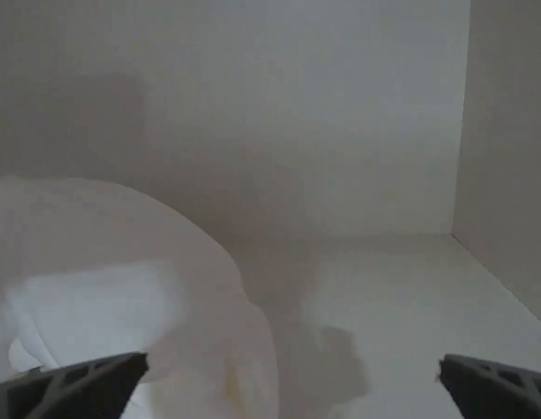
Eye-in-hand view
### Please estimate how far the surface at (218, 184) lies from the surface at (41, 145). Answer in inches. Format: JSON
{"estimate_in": 10.9}

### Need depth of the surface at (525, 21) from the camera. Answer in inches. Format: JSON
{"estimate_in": 19.1}

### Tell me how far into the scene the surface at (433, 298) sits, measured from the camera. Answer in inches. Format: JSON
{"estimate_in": 20.4}

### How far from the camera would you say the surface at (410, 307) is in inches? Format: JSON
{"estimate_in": 19.7}

